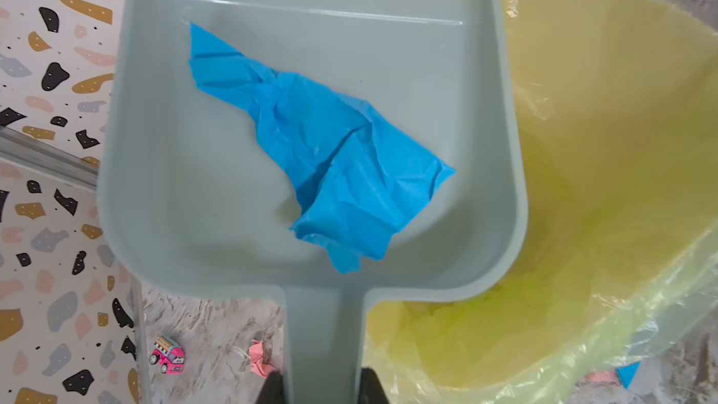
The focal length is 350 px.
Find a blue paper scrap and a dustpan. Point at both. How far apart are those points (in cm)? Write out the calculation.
Blue paper scrap: at (366, 177), depth ≈ 11.7 cm
Dustpan: at (182, 136), depth ≈ 11.9 cm
Offset across the image ≈ 6.5 cm
Depth offset = 11.9 - 11.7 = 0.2 cm
Total distance = sqrt(offset across the image^2 + depth offset^2) = sqrt(6.5^2 + 0.2^2) = 6.5 cm
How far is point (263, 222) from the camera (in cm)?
11.8
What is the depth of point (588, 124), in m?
0.220
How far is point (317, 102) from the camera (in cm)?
11.6
